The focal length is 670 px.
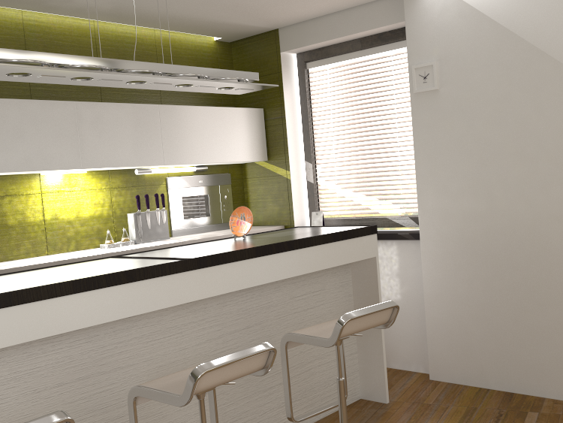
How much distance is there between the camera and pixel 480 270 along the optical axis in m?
4.22

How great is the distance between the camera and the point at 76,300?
2.64 m

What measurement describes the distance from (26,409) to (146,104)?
2.53m

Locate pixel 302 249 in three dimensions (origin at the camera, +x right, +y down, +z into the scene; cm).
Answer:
(11, 21, 362)

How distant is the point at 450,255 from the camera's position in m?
4.37

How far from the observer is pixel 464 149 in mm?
4233

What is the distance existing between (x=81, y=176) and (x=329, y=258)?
1962mm

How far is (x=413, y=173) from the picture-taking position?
4853 millimetres

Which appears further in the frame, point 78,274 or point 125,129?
point 125,129

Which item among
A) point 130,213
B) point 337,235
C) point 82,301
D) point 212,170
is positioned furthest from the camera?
point 212,170

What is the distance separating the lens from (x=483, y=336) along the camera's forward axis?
425 cm

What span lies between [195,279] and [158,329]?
0.32m

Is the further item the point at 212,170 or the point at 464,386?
the point at 212,170

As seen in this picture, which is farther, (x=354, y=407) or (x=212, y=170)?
(x=212, y=170)

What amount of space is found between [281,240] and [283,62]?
86.5 inches

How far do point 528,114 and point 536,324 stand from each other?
50.1 inches

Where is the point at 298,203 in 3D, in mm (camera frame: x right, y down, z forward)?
(141, -68, 5494)

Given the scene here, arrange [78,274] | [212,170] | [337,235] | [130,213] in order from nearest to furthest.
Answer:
[78,274]
[337,235]
[130,213]
[212,170]

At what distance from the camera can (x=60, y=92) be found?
15.1ft

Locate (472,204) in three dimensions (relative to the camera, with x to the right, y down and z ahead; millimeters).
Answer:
(1226, -43, 4223)

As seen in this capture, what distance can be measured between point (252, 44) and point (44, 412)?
367 centimetres

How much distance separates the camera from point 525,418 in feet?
12.2

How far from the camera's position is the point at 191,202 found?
5.38 m
